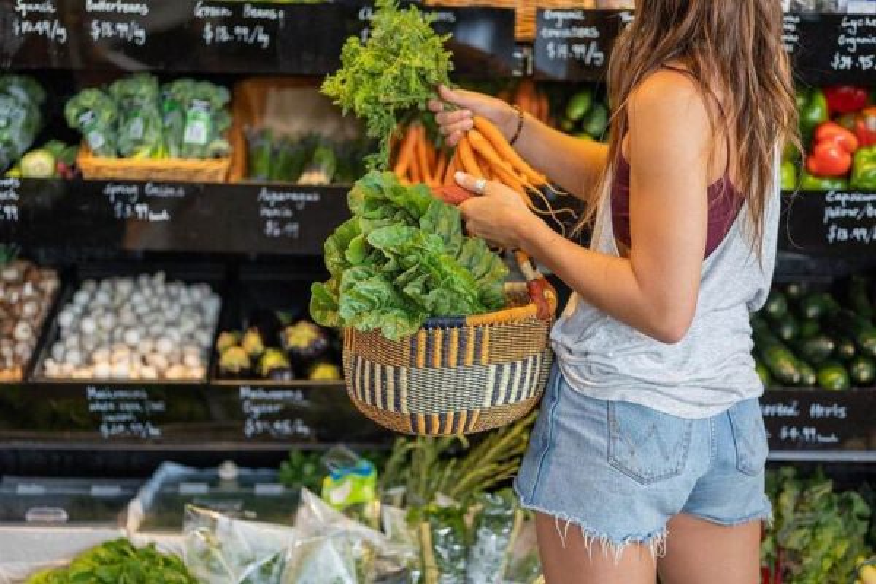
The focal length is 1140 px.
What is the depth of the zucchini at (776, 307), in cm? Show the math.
Opposite edges: (775, 291), (775, 319)
True span: about 7.9 cm
Span in the image = 319 - 291 = 28 px
Distance = focal length * true span / span in the image = 1140 * 7.9 / 28 = 321.6 cm
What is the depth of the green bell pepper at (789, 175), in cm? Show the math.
Opposite edges: (788, 160), (788, 191)
True span: about 8.2 cm
Span in the image = 191 - 160 = 31 px
Distance = focal length * true span / span in the image = 1140 * 8.2 / 31 = 301.5 cm
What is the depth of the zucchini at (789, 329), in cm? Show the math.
Opposite edges: (788, 314), (788, 341)
True span: about 7.7 cm
Span in the image = 341 - 314 = 27 px
Distance = focal length * true span / span in the image = 1140 * 7.7 / 27 = 325.1 cm
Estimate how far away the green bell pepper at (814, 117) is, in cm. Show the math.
Opposite edges: (801, 88), (805, 151)
True span: about 16.7 cm
Span in the image = sqrt((805 - 801)^2 + (151 - 88)^2) = 63 px
Distance = focal length * true span / span in the image = 1140 * 16.7 / 63 = 302.2 cm
